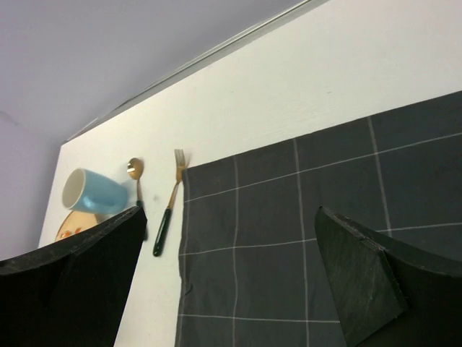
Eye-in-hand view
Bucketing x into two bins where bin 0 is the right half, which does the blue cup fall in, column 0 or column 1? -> Column 1.
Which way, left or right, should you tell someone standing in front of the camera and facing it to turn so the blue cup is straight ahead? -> Right.
